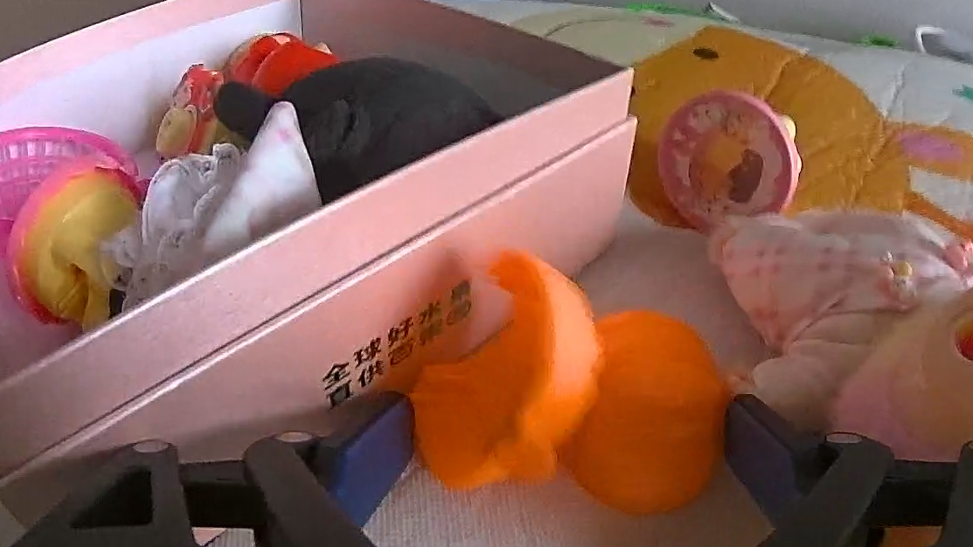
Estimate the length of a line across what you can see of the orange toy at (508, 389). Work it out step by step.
Actual span: about 5.3 cm
Edge pixels: (445, 484), (577, 288)
Span in the image = sqrt((577 - 445)^2 + (484 - 288)^2) = 236 px
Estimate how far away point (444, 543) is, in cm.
13.8
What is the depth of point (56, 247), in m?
0.139
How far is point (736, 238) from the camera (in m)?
0.202
